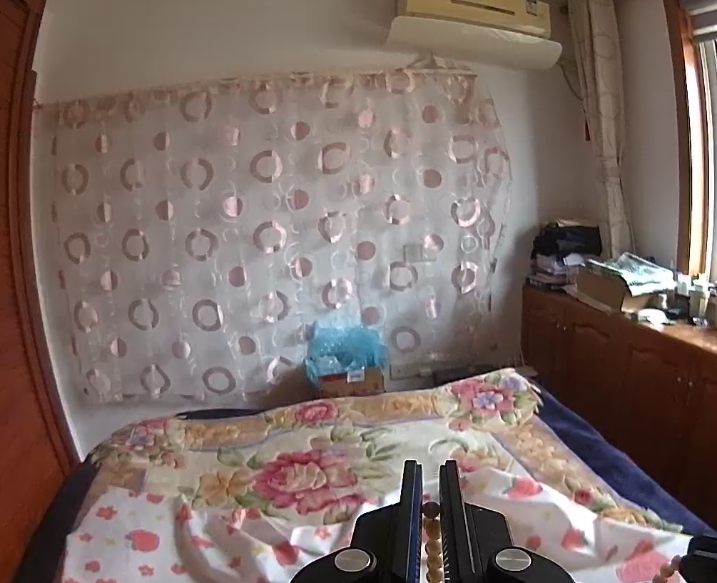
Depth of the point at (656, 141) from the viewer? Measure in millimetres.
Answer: 1664 mm
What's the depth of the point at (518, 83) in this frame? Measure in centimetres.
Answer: 207.1 cm
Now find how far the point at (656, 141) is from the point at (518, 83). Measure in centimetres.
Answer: 78.8 cm
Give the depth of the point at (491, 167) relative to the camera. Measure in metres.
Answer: 2.101 m
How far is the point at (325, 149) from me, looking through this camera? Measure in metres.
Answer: 1.964 m
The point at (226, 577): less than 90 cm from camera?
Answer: yes
